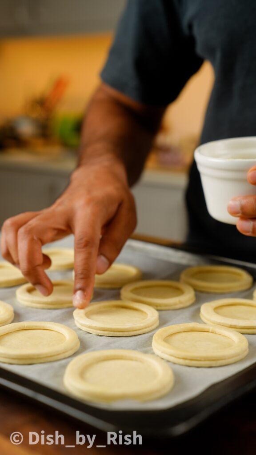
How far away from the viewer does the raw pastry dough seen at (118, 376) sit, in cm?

62 cm.

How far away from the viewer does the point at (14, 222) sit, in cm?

77 cm.

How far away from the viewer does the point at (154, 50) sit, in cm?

93 cm.

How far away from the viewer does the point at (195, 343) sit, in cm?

68 cm.

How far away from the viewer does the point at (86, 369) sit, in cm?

63 cm.

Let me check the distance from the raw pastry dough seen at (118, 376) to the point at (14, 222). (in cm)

22 cm.

